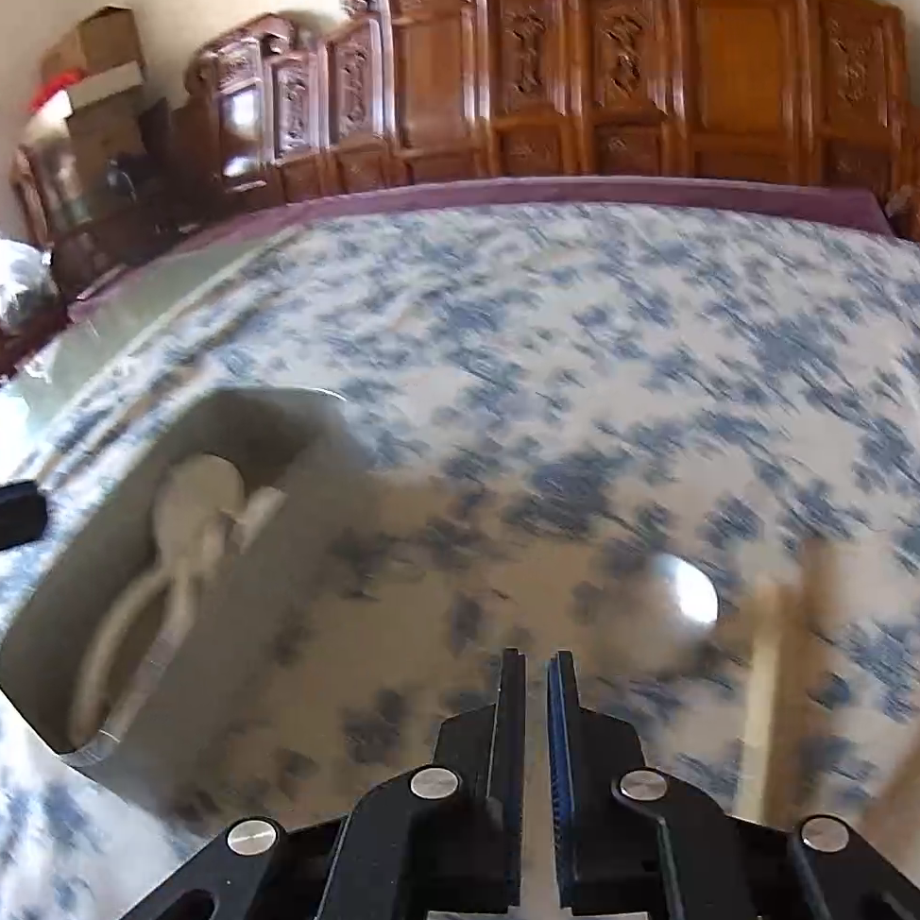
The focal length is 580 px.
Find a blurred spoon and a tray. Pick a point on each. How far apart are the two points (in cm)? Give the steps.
Blurred spoon: pixel (688, 594), depth ≈ 22.9 cm
Tray: pixel (64, 646), depth ≈ 22.2 cm
Gap in the image plane ≈ 30.4 cm
Depth gap = 22.9 - 22.2 = 0.7 cm
Straight-line distance = √(gap in the image plane² + depth gap²) = √(30.4² + 0.7²) = 30.4 cm
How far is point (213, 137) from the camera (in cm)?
134.2
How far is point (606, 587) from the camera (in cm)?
23.7
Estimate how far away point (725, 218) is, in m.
0.524
